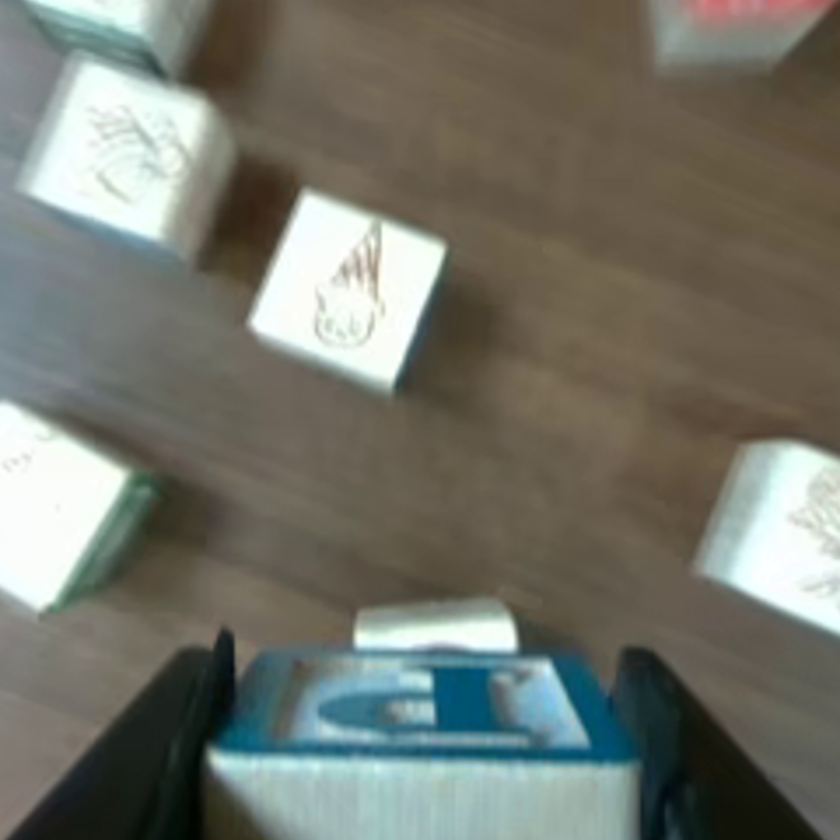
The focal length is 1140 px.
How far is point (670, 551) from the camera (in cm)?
24.4
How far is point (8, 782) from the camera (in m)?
0.234
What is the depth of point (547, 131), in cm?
26.0
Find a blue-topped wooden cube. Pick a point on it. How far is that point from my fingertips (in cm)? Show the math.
Where the fingertips would meet: at (417, 705), depth ≈ 9.5 cm
Blue-topped wooden cube: at (418, 775), depth ≈ 7.1 cm
Ahead = object depth - fingertip depth = 7.1 - 9.5 = -2.4 cm
Right of the fingertips ≈ 0.0 cm
Down from the fingertips ≈ -0.4 cm
Straight-line distance = √(ahead² + right² + down²) = √((-2.4)² + 0.0² + (-0.4)²) = 2.4 cm
